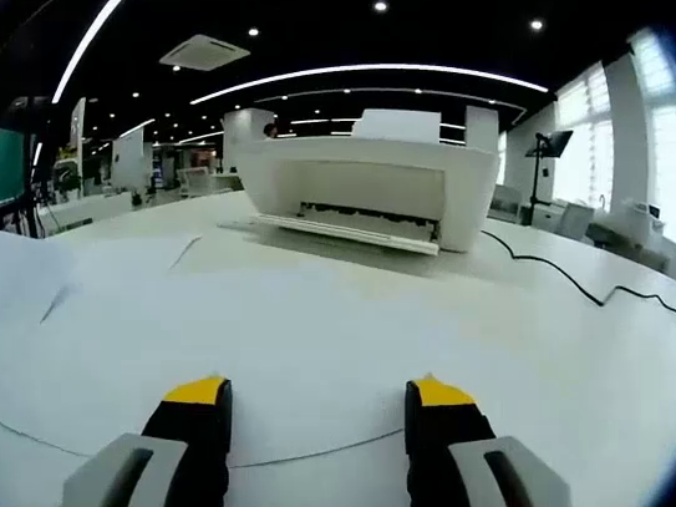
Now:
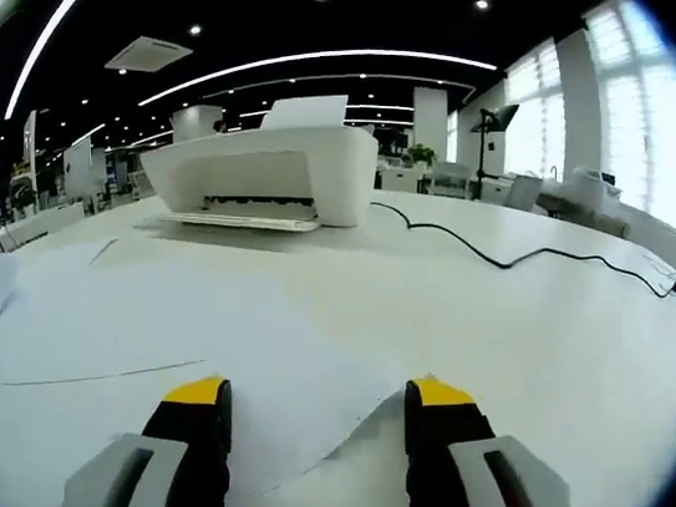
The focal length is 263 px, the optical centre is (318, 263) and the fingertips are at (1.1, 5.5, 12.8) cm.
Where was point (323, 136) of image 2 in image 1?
[457, 155]
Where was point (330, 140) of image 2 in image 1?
[468, 160]
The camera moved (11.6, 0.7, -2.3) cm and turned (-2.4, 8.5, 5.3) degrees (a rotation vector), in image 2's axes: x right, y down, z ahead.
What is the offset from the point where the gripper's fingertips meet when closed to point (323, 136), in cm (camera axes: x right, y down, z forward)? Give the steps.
Match in image 1: (457, 155)
Lens distortion: too large to triangulate
Estimated depth ≈ 29.3 cm
Right of the camera ≈ 0.6 cm
Down from the camera ≈ -15.5 cm
From the fingertips = (right, down, depth) − fingertips = (0.6, -15.5, 29.3) − (1.1, 5.5, 12.8) = (-0.5, -21.0, 16.5) cm
Would the fingertips close on that exact spot? no
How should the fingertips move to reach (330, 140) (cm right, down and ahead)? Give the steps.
Match in image 1: (468, 160)
Lens distortion: too large to triangulate
Estimated depth ≈ 29.3 cm
Right of the camera ≈ 1.5 cm
Down from the camera ≈ -15.0 cm
From the fingertips = (right, down, depth) − fingertips = (1.5, -15.0, 29.3) − (1.1, 5.5, 12.8) = (0.4, -20.5, 16.5) cm
Would the fingertips close on that exact spot? no
